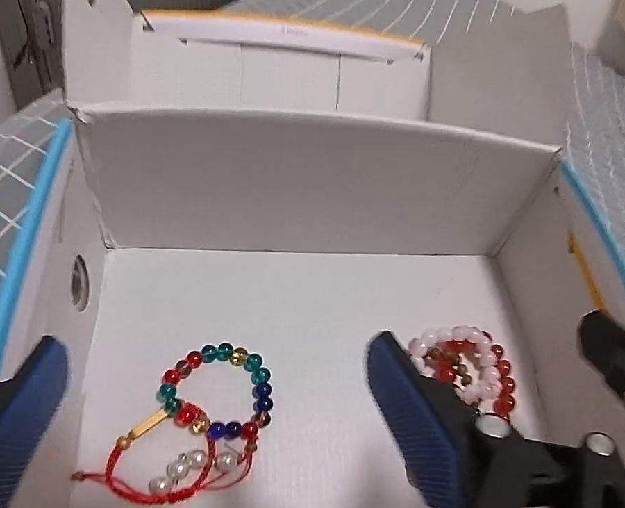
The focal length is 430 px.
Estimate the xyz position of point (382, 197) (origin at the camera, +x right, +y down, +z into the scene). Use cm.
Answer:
(4.9, -3.8, 28.8)

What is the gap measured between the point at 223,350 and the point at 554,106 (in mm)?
303

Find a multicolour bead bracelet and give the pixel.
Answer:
(219, 391)

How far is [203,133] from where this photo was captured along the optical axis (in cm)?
22.4

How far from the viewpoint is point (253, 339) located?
0.271 metres

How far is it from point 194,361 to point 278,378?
5.3 cm

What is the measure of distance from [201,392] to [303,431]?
0.066 m

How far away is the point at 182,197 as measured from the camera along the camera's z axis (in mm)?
259

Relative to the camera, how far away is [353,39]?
0.440 metres

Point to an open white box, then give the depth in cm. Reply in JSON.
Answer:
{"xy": [317, 165], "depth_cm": 25.7}

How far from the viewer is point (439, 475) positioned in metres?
0.075

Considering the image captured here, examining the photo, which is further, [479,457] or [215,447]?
[215,447]

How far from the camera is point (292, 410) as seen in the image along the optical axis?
0.814 ft

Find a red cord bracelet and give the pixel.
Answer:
(150, 454)

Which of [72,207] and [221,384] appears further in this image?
[221,384]

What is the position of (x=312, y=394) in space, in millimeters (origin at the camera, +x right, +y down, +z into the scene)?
(2, 87, 257)

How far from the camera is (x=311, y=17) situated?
726 millimetres

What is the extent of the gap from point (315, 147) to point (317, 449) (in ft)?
0.583

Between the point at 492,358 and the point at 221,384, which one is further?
the point at 492,358

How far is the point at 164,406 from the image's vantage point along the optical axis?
224 millimetres
